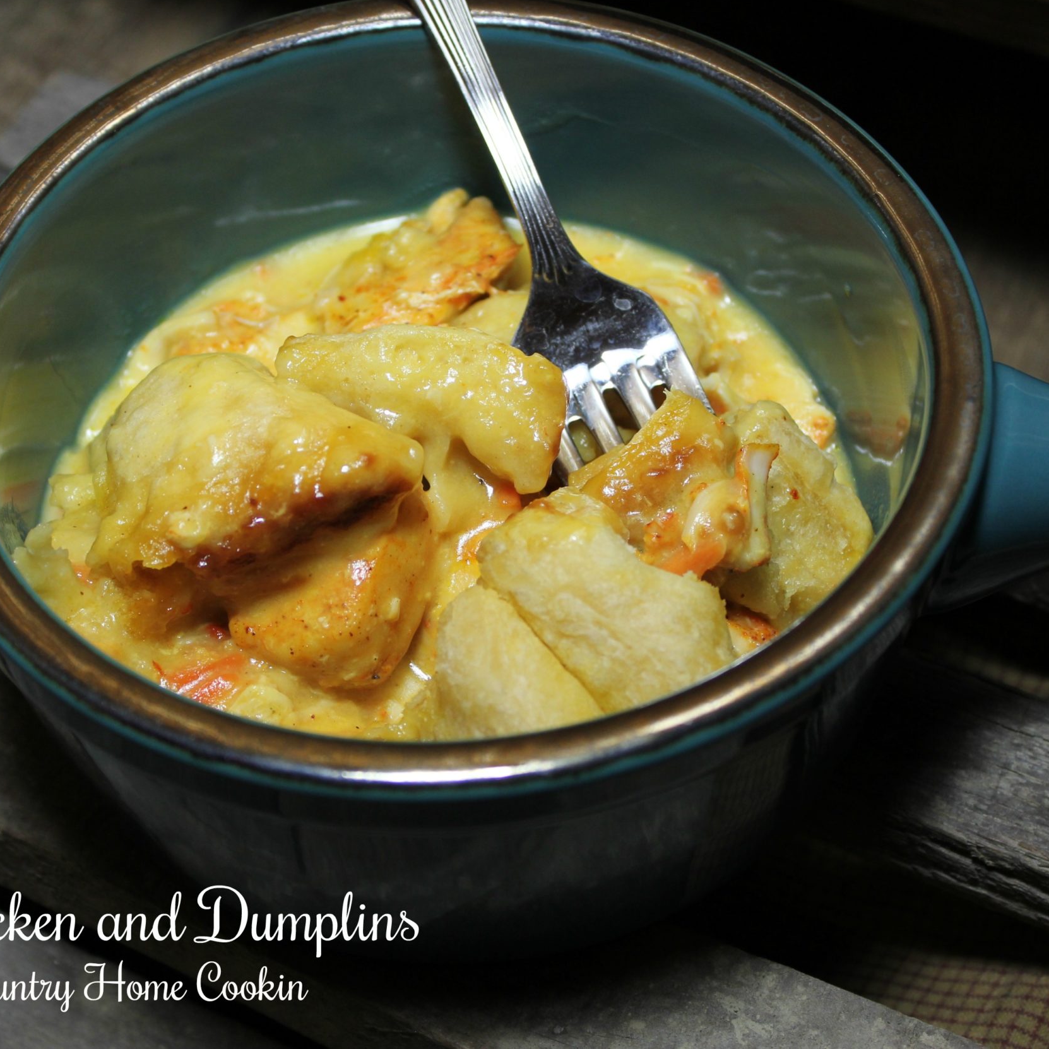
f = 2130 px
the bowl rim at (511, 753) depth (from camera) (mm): 237
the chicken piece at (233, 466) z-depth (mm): 270
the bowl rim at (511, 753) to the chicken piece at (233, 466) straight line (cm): 5.8
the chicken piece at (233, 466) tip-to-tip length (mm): 42
